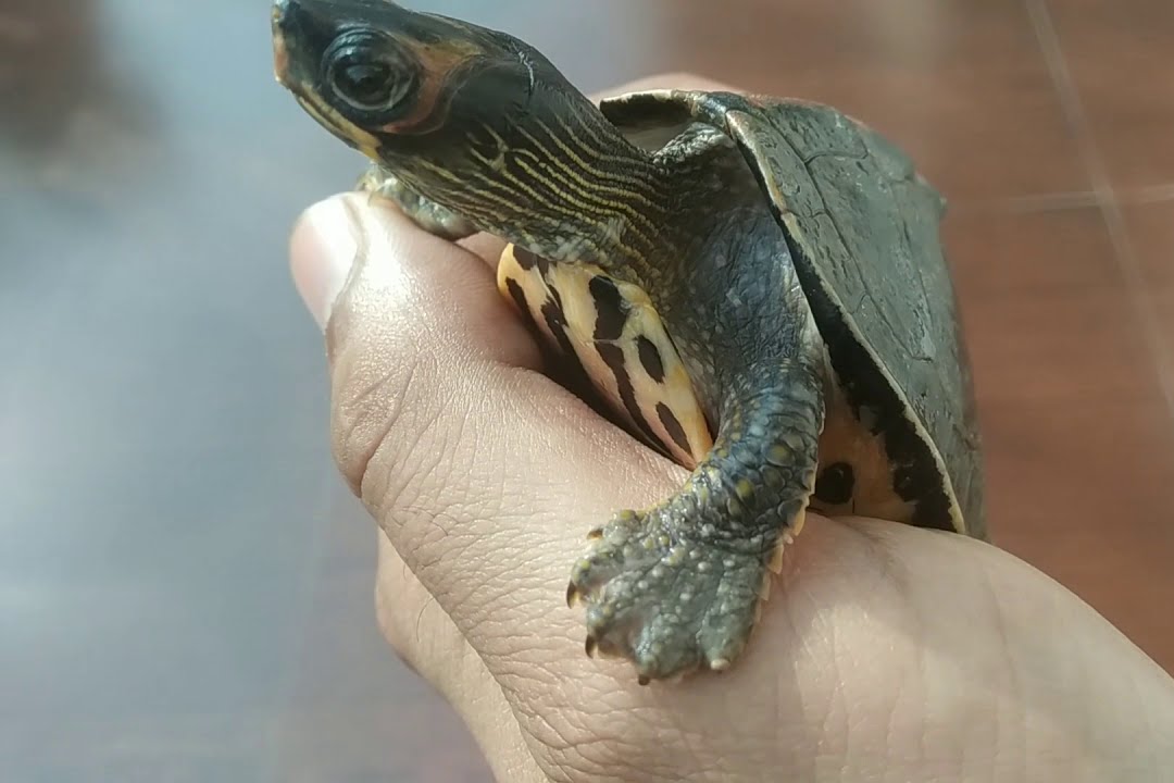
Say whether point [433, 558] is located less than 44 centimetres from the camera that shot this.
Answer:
Yes
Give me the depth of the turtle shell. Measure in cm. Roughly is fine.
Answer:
19 centimetres
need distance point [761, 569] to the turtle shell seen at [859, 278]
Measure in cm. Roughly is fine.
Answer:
4 centimetres
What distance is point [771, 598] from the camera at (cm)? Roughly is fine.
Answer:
18 centimetres
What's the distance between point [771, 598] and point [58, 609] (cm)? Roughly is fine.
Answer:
16 centimetres
